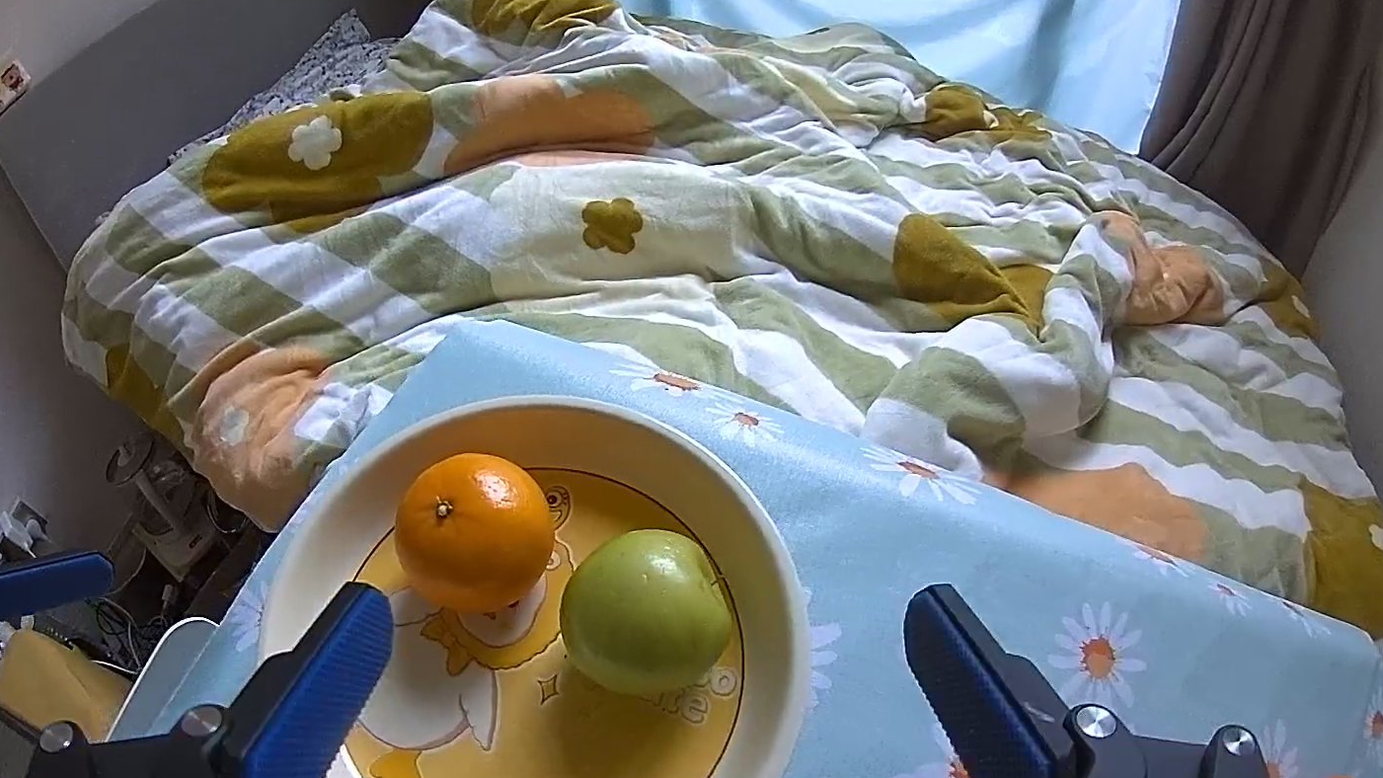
If the green apple located at <646, 615> had to go to where the orange located at <476, 535> is, what would the move be in the camera's left/right, up/down and forward/back directions?
1) 6 cm left, 2 cm up, 2 cm forward 2) 6 cm right, 2 cm up, 2 cm forward
Answer: 1
Assess: is the green apple narrow enough for a finger spread of 8 cm?
1) Yes 2) No
Answer: 1
